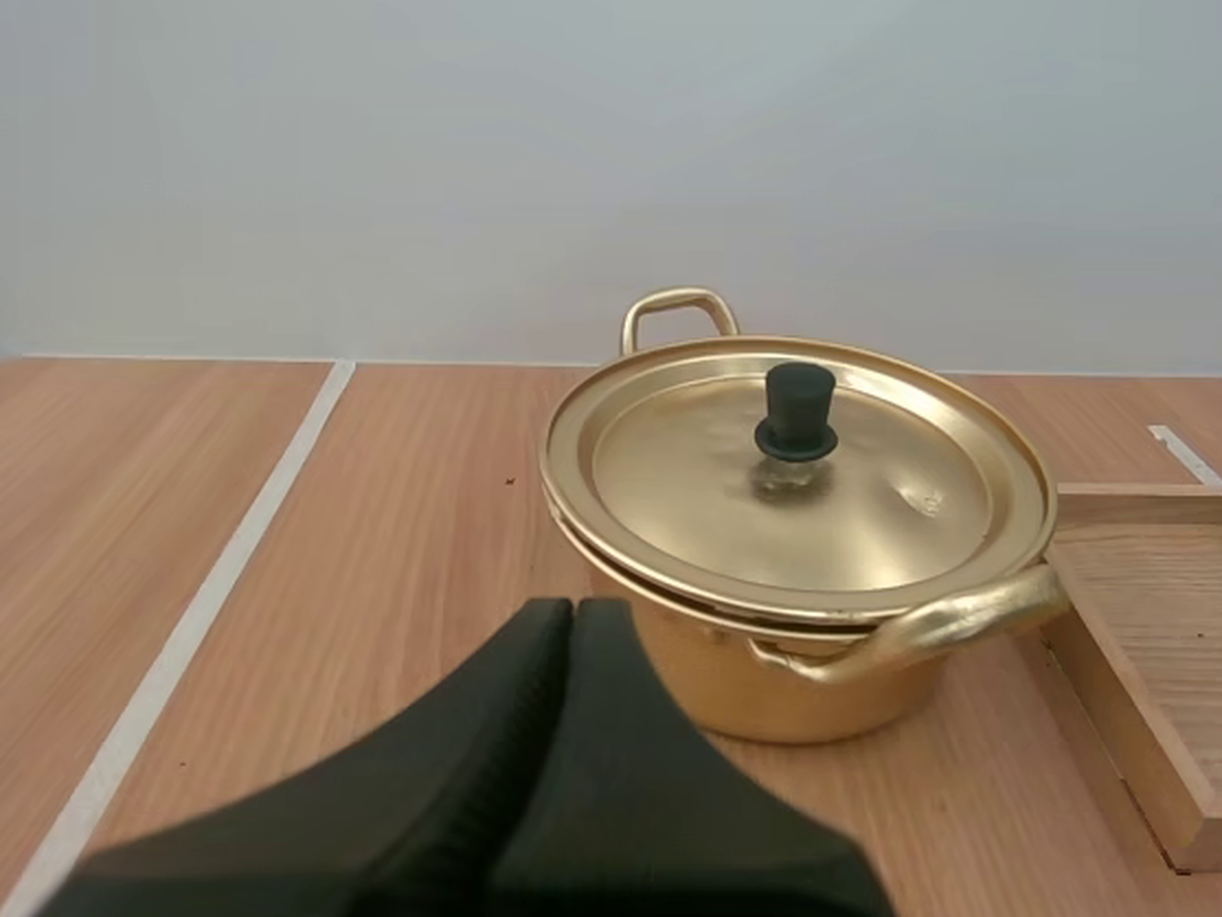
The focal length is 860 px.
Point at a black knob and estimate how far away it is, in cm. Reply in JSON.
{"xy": [793, 435], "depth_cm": 28.0}
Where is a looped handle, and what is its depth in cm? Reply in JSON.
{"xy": [681, 295], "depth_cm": 36.5}
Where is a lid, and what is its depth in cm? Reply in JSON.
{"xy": [841, 490], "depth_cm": 26.9}
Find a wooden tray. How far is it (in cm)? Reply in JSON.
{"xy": [1207, 657], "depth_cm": 30.3}
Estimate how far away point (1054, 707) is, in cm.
29.1
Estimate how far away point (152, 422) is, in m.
0.43
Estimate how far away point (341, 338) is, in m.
0.48
